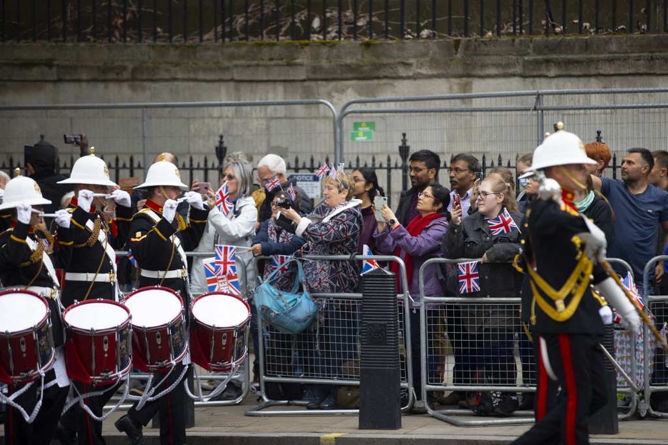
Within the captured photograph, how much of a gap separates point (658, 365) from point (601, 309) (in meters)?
4.51

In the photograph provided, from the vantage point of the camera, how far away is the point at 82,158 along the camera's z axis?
1532 centimetres

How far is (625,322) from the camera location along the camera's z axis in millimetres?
11398

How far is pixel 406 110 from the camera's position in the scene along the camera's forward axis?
21359 mm

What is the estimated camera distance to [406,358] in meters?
16.3

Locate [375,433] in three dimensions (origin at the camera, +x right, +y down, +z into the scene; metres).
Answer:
(0.30, 1.55, 14.98)

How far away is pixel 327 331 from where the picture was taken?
55.5ft

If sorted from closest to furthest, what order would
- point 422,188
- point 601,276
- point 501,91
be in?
point 601,276 → point 422,188 → point 501,91

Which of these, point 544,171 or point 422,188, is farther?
point 422,188

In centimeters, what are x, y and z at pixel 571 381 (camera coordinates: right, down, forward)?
(133, 89, 1141)

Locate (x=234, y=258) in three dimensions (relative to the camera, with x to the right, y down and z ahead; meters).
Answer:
(-0.83, 0.30, 17.03)

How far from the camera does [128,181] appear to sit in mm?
22594

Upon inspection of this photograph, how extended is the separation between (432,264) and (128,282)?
4559 millimetres

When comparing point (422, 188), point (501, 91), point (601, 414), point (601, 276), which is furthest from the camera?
point (501, 91)

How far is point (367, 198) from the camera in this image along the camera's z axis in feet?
59.9

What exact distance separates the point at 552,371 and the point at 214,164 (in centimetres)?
1313

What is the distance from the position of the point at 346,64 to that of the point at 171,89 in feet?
8.05

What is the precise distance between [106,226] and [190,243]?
1139 millimetres

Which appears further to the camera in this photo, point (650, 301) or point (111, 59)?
point (111, 59)

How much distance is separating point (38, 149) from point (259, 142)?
4162 millimetres

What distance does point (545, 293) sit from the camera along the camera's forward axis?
11602 mm

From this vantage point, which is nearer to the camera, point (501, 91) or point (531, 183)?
point (531, 183)

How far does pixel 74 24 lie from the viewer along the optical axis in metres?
28.1
